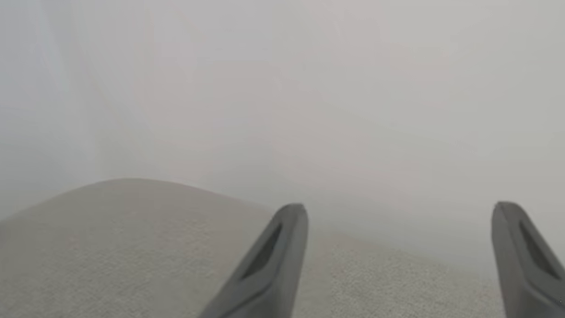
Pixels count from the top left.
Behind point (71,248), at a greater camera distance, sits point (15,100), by 0.389 m.
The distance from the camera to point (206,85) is 0.659 m.
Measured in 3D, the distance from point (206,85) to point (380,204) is 0.291 m.
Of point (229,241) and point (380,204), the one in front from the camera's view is point (229,241).
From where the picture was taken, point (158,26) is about 0.678 m away.
